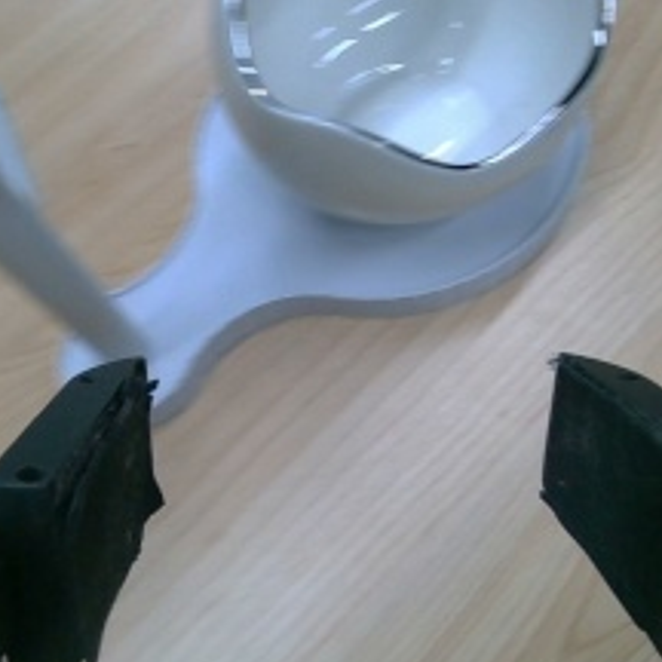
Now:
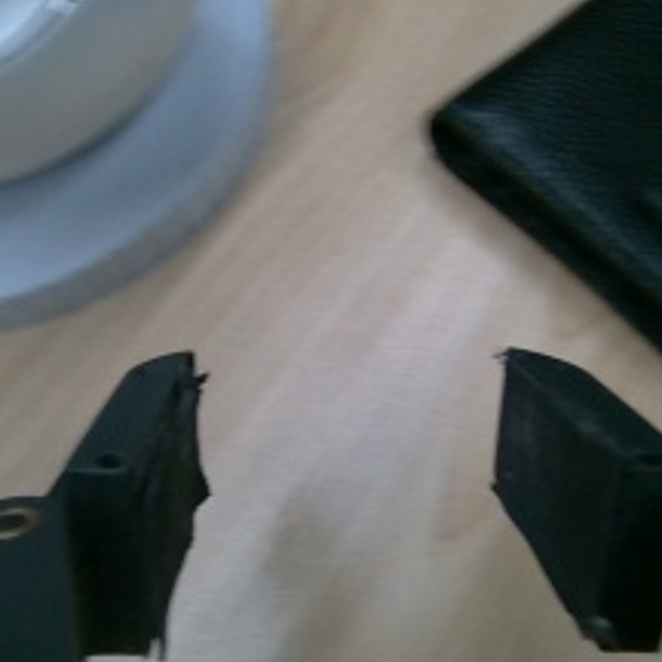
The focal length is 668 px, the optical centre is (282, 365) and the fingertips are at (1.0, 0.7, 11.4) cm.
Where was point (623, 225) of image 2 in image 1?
out of view
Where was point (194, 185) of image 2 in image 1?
[538, 237]
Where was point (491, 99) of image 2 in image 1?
out of view
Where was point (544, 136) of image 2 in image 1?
out of view
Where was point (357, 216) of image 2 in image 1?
[645, 267]
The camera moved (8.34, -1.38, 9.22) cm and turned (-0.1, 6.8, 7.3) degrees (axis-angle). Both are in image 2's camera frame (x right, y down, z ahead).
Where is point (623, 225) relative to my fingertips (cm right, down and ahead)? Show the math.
Match in image 1: out of view, so can't triangulate
Depth: about 15.0 cm
Right of the camera = (x - centre x) * depth / focal length = (623 - 282) * 15.0 / 668 = 7.7 cm
Down from the camera = (y - centre y) * depth / focal length = (225 - 365) * 15.0 / 668 = -3.1 cm
Offset = (right, down, depth) - fingertips = (7.7, -3.1, 15.0) - (1.0, 0.7, 11.4) = (6.7, -3.8, 3.6) cm
Between the fingers? no
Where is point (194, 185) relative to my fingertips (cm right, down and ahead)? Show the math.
Match in image 1: (538, 237)
Lens distortion: small
Without the rotation = (538, 237) rotated by (0.1, -6.8, -7.3) degrees = (433, 215)
Disparity in x = 433 - 194 = 239 px
Pixels from centre = 433 - 282 = 151 px
Depth = (focal length * move right - pixels from centre * move ahead) / disparity = (668 * 8.34 - 151 * 9.22) / 239 = (5571.12 - 1392.22) / 239 = 4178.9 / 239 = 17.5 cm
Right of the camera = (x - centre x) * depth / focal length = (194 - 282) * 17.5 / 668 = -2.3 cm
Down from the camera = (y - centre y) * depth / focal length = (185 - 365) * 17.5 / 668 = -4.7 cm
Offset = (right, down, depth) - fingertips = (-2.3, -4.7, 17.5) - (1.0, 0.7, 11.4) = (-3.3, -5.4, 6.1) cm
Between the fingers? no
